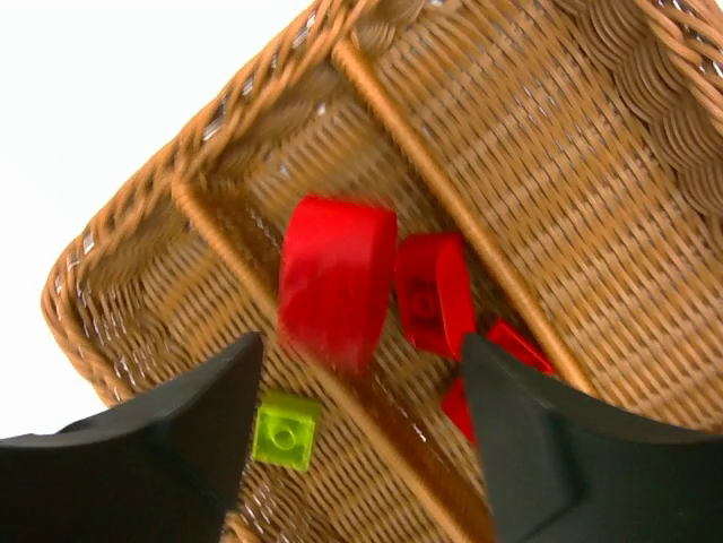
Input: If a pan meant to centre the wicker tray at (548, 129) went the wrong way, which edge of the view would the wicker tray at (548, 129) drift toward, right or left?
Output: right
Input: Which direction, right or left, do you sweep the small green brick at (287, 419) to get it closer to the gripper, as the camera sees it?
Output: right
